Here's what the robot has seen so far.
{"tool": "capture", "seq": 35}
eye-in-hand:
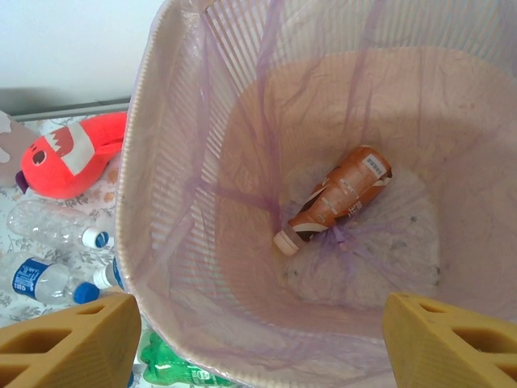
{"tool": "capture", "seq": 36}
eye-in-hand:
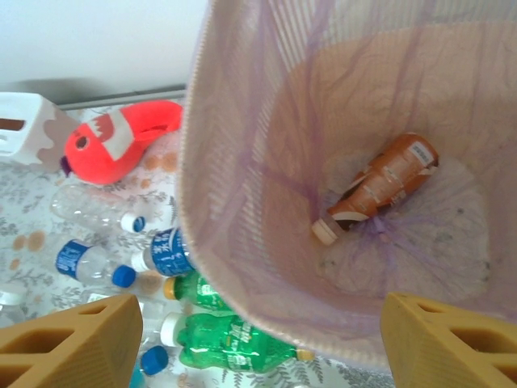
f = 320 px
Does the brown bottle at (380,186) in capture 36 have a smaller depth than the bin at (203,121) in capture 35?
no
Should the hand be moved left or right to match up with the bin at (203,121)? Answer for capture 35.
left
